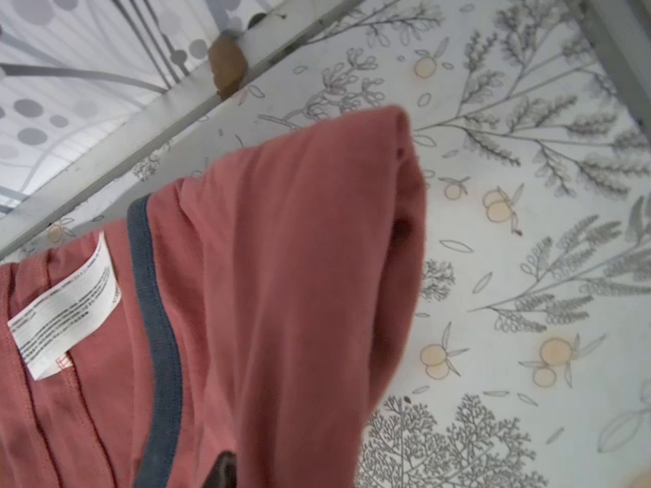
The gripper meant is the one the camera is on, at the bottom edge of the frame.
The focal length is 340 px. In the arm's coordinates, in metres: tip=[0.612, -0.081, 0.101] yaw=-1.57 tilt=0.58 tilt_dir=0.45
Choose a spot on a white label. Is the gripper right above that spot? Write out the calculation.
White label: pixel (59, 319)
Spot straight below the gripper: (320, 392)
Offset right in the picture ≈ -0.145 m
Offset up in the picture ≈ 0.030 m
Picture right, in the arm's axes = (cos(yaw), sin(yaw)) = (cos(-1.57), sin(-1.57)) = (0.001, -1.000)
Picture up, in the arm's axes = (-sin(yaw), cos(yaw)) = (1.000, 0.001)
Move = offset right × picture right + offset up × picture up = -0.145 × (0.001, -1.000) + 0.030 × (1.000, 0.001) = (0.030, 0.145) m
Target = tip + move = (0.612, -0.081) + (0.030, 0.145) = (0.642, 0.064) m
Distance to move = √(0.030² + 0.145²) = 0.148 m
Lined up (within 0.02 m)? 0.148 ≥ 0.02, so no
